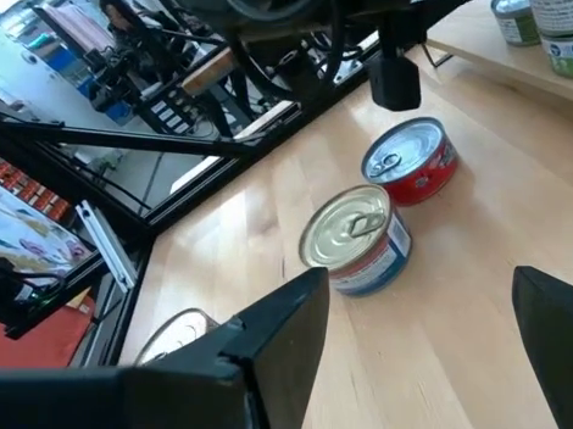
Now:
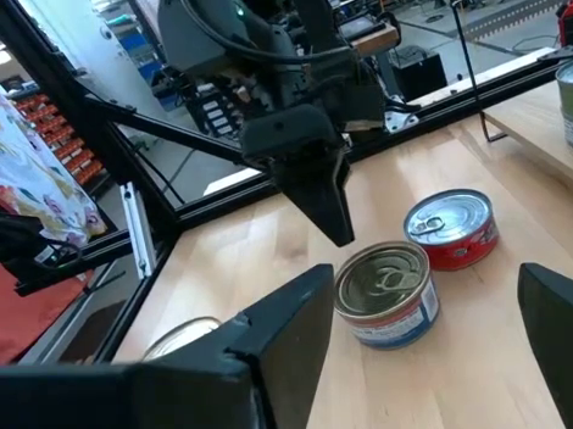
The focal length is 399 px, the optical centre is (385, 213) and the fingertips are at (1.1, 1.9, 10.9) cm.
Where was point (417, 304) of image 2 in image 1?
[386, 242]
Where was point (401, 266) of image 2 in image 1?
[364, 210]
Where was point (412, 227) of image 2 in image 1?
[370, 169]
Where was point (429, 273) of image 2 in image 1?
[393, 210]
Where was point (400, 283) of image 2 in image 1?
[366, 226]
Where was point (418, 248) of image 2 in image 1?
[379, 188]
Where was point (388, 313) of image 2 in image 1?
[359, 258]
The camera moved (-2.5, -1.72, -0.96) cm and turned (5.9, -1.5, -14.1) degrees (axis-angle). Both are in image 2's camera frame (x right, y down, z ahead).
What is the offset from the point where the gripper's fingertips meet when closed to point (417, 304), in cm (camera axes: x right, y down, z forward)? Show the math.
In image 1: (386, 242)
Lens distortion: small
Corrected for the turn = (386, 242) rotated by (-5.9, 1.5, 14.1) degrees = (384, 284)
Shift in x = 384 − 417 = -33 px
Pixels from centre = 384 − 385 = -1 px
Depth = (focal length × move right − pixels from centre × move ahead) ÷ shift = (399 × (-2.5) − (-1) × (-0.96)) ÷ (-33) = (-997.5 − 0.96) ÷ (-33) = -998.46 ÷ (-33) = 30.3 cm
Right of the camera = (x − centre x) × depth ÷ focal length = (417 − 385) × 30.3 ÷ 399 = 2.4 cm
Down from the camera = (y − centre y) × depth ÷ focal length = (304 − 213) × 30.3 ÷ 399 = 6.9 cm
From the fingertips = (right, down, depth) − fingertips = (2.4, 6.9, 30.3) − (1.1, 1.9, 10.9) = (1.3, 5.0, 19.4) cm
Between the fingers? no
